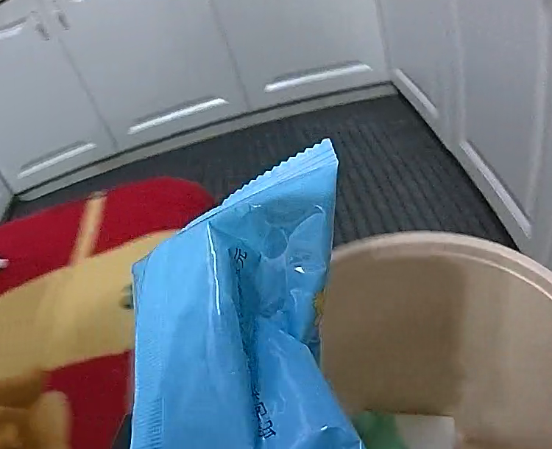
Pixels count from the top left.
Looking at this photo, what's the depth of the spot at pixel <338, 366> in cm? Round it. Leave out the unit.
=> 37
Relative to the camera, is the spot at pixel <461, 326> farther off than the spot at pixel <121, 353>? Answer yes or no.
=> yes
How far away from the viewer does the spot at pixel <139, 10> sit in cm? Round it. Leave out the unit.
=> 118
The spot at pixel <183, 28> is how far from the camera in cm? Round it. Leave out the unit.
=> 124
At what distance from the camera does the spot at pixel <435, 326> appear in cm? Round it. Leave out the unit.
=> 35
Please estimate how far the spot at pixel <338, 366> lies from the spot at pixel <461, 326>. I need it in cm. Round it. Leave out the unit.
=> 11
